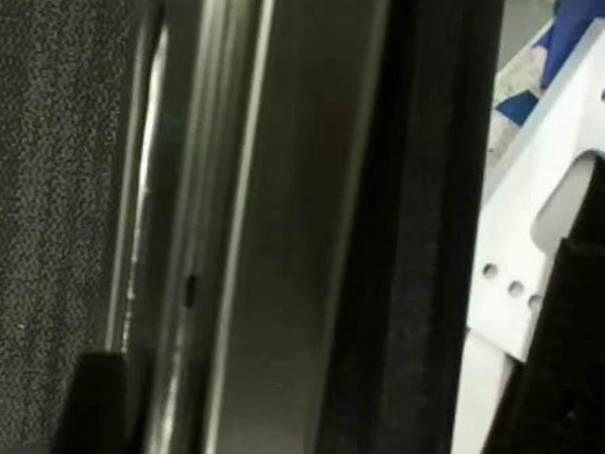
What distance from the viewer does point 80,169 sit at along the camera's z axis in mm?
891

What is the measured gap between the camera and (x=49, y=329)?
2.998 ft

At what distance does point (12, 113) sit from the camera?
860mm

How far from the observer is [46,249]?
2.940 ft

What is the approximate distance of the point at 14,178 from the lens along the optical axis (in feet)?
2.862

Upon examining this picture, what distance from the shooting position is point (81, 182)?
894 mm

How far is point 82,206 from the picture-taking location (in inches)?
35.41

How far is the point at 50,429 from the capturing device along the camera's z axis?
935 millimetres

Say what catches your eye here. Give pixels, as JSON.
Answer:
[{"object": "open drawer", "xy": [301, 216]}]
